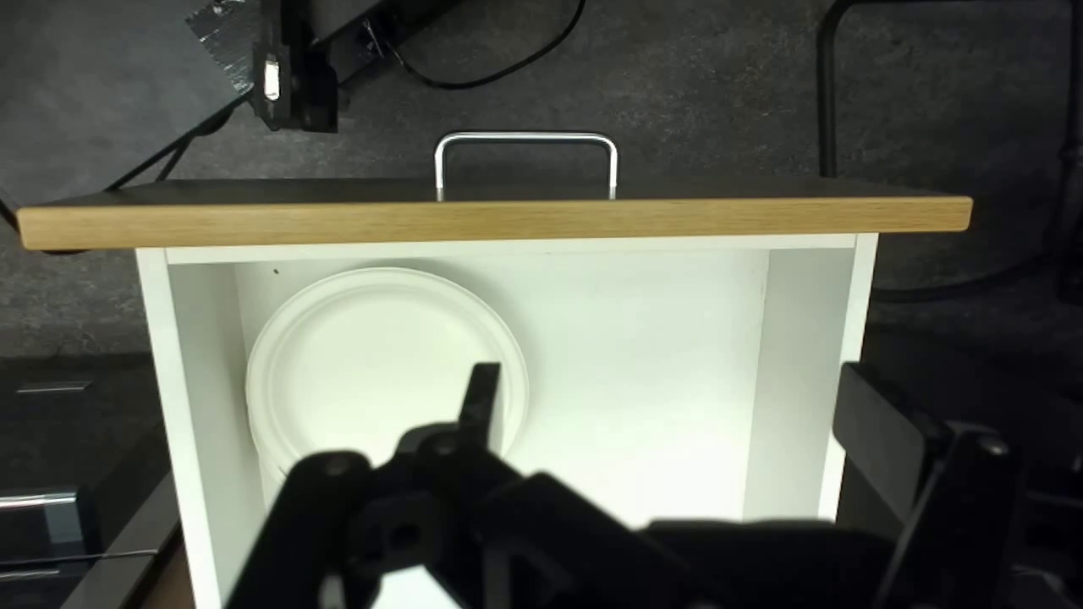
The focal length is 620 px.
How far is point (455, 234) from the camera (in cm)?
28.3
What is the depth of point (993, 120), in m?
1.208
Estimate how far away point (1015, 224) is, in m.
1.273
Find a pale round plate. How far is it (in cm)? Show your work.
Position in the image: (370, 348)
Opposite edges: (247, 379), (520, 352)
Size in the image = sqrt((520 - 247)**2 + (379 - 352)**2) = 274 px
Actual size ~ 17.4 cm
Distance from the camera = focal length * actual size / size in the image = 620 * 17.4 / 274 = 39.4 cm
